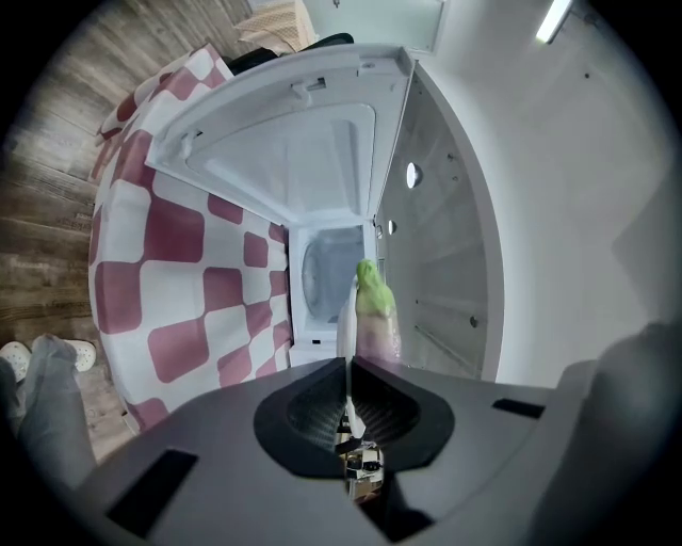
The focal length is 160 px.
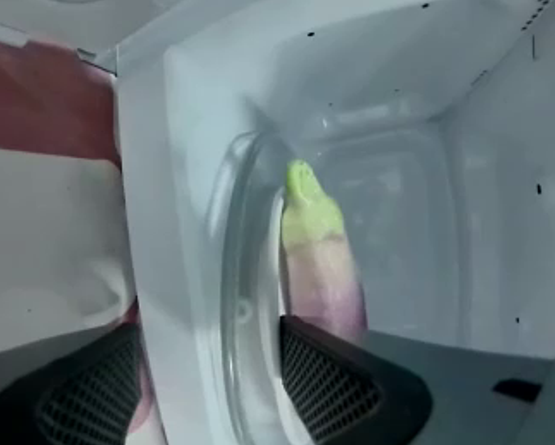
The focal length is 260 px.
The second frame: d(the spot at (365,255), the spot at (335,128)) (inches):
5.9
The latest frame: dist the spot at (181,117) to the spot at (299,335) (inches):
3.6
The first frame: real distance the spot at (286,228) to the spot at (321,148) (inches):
13.6
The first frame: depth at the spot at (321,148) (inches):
5.7
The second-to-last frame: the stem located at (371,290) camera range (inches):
4.4
